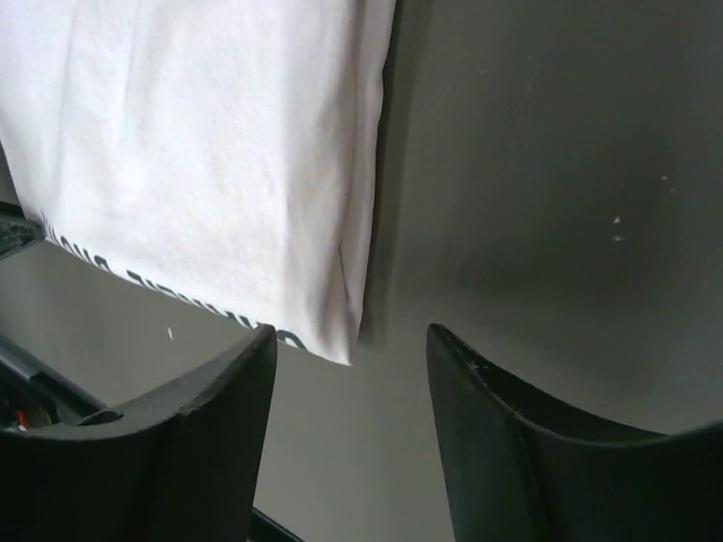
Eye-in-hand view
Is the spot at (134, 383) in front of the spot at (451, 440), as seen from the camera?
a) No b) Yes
a)
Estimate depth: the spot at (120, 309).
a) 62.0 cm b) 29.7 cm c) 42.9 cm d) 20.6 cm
b)
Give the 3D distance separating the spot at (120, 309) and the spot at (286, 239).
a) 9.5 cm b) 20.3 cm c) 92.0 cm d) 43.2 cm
b)
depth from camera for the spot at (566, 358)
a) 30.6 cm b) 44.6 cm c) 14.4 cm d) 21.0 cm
c)
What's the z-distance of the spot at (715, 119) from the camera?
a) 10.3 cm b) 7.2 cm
a)
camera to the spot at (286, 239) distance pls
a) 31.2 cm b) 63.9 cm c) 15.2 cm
c)
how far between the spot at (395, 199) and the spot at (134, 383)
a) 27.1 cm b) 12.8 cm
a)
